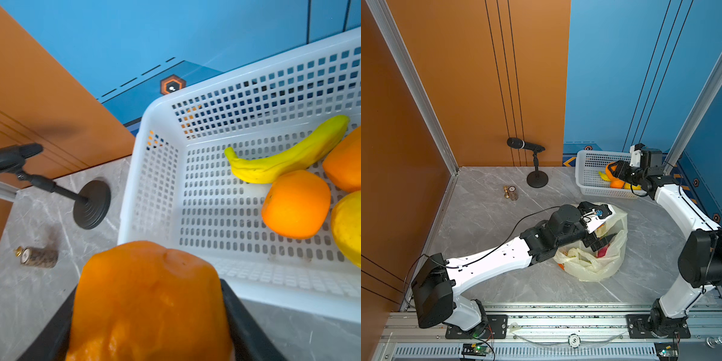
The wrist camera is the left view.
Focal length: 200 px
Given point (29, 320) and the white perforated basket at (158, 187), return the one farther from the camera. point (29, 320)
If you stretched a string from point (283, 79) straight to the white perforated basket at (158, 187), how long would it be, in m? 0.225 m
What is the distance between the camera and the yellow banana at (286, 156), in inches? 11.5 in
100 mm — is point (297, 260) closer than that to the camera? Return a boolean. false
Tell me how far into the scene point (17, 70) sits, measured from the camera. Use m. 0.292 m
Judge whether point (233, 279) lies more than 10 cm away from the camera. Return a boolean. true
